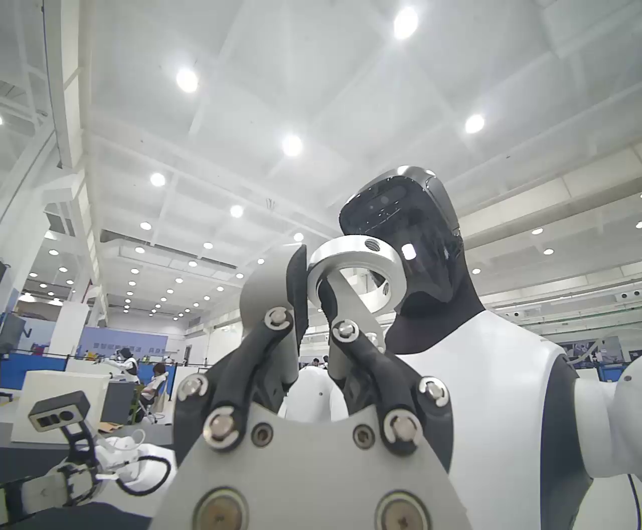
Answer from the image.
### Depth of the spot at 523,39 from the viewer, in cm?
337.7 centimeters

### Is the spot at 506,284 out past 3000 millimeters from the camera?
yes

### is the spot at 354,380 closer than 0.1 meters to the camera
yes

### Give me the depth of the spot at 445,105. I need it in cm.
418.3 centimeters

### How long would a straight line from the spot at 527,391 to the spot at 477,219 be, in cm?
705.5 centimeters

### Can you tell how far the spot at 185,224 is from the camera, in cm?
652.7 centimeters

